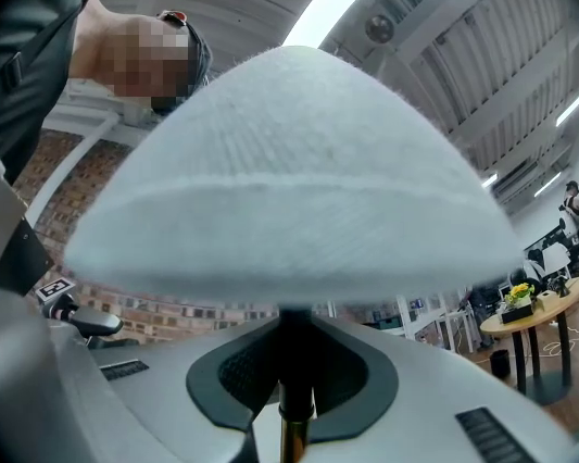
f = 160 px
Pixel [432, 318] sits 89.9 cm from the camera.
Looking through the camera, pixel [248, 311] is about 99.1 cm away.
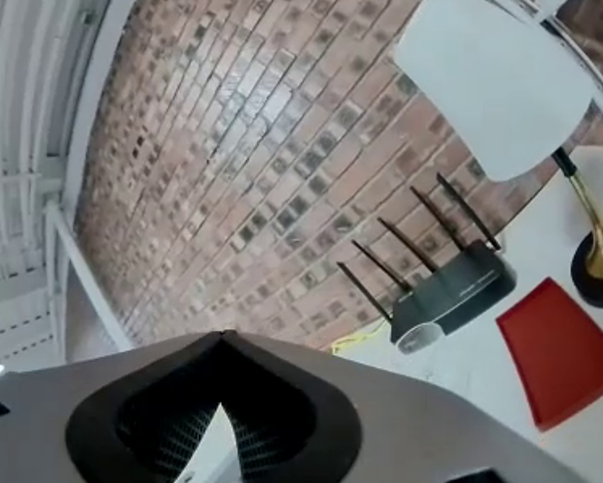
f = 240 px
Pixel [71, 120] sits 128.7 cm from the camera.
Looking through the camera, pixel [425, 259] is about 64.3 cm away.
